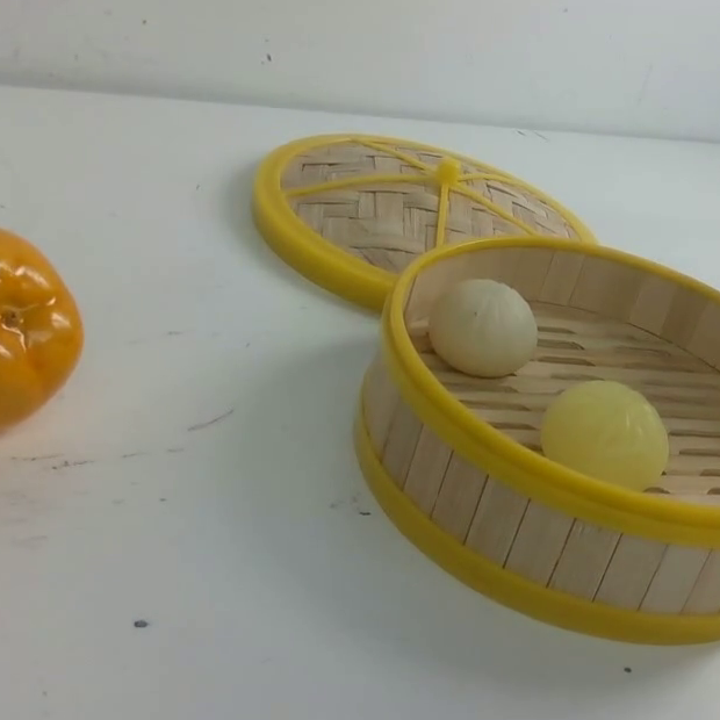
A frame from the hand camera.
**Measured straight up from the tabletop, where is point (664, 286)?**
2.3 inches

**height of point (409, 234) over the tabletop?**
1.1 inches

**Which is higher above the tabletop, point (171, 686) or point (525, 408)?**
point (525, 408)

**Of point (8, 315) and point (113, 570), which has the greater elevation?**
point (8, 315)

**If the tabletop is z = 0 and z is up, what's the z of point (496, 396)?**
1.3 inches

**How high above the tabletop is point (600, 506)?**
2.3 inches

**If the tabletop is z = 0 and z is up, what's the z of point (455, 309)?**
2.3 inches

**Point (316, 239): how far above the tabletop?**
0.8 inches

